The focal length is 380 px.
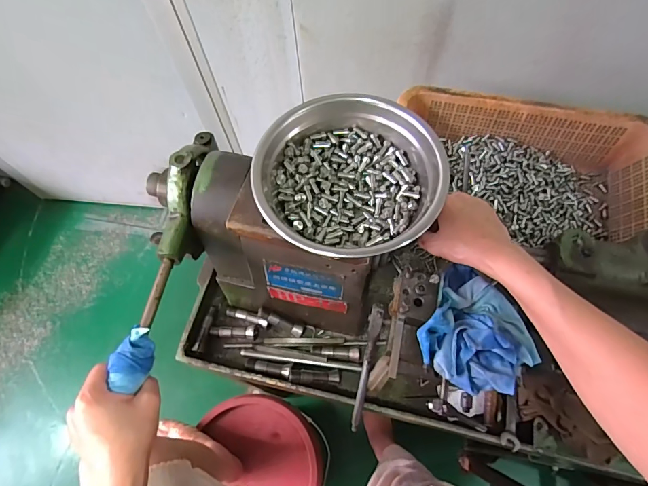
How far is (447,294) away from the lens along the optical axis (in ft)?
1.30

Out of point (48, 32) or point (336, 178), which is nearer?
point (336, 178)

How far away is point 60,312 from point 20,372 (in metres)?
0.23

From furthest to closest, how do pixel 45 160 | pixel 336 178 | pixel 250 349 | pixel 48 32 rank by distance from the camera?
pixel 45 160 > pixel 48 32 > pixel 250 349 > pixel 336 178

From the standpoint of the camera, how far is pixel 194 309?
61.4 centimetres

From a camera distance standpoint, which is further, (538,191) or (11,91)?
(11,91)

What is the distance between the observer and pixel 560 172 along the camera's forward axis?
26.40 inches

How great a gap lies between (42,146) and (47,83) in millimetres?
331

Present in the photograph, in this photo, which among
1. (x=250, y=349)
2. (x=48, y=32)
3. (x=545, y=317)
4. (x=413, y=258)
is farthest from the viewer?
(x=48, y=32)

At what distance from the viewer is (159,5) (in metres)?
0.73

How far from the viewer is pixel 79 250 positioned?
1.49 metres

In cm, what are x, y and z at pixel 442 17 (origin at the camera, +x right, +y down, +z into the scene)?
(19.8, -37.6, 63.5)

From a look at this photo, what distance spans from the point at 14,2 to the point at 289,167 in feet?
2.93

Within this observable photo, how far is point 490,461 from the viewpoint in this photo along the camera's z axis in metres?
1.04

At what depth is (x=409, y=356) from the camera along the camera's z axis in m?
0.40

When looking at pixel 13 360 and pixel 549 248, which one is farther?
pixel 13 360

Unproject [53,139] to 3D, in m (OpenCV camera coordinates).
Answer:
(-0.867, -0.332, 1.219)

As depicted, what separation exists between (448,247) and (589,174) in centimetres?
46.6

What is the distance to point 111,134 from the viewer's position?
1176 mm

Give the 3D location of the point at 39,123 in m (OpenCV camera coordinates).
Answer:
(-0.861, -0.361, 1.151)

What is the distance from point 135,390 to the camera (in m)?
0.36

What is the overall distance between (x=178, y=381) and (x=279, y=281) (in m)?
0.99

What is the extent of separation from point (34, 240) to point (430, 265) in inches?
65.71
